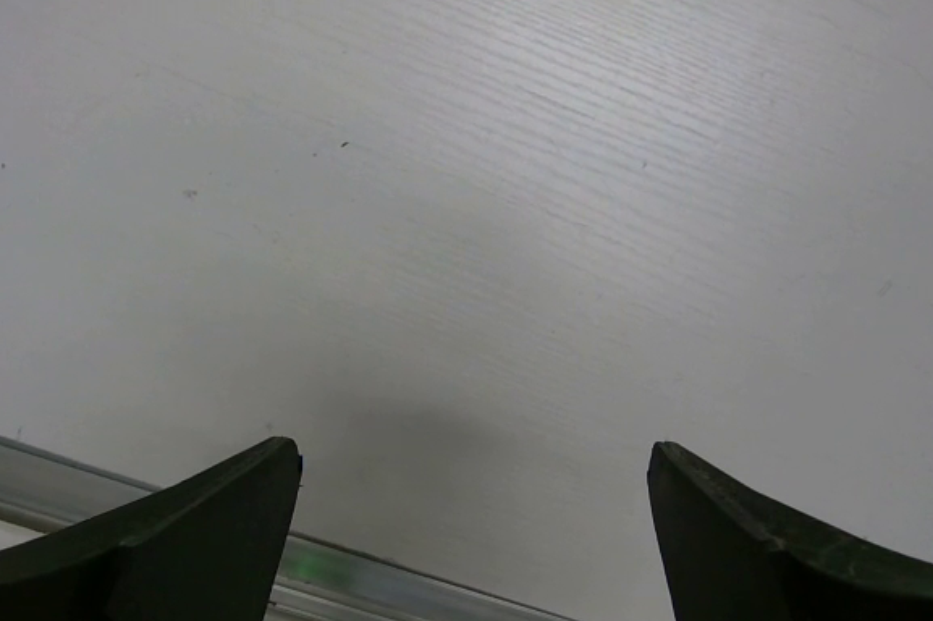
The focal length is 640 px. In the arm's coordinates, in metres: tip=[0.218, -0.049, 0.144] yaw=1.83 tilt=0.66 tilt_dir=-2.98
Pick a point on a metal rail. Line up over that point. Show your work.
Metal rail: pixel (390, 589)
Spot straight below the gripper: (459, 354)
Gap right in the picture ≈ -0.034 m
Gap up in the picture ≈ -0.117 m
Picture right, in the arm's axes = (cos(yaw), sin(yaw)) = (cos(1.83), sin(1.83)) = (-0.256, 0.967)
Picture up, in the arm's axes = (-sin(yaw), cos(yaw)) = (-0.967, -0.256)
Move = gap right * picture right + gap up * picture up = -0.034 * (-0.256, 0.967) + (-0.117) * (-0.967, -0.256) = (0.122, -0.003) m
New position = tip + move = (0.218, -0.049) + (0.122, -0.003) = (0.340, -0.052) m
Distance to move = sqrt(0.122^2 + (-0.003)^2) = 0.122 m
Lined up already (within 0.02 m)? 0.122 >= 0.02, so no
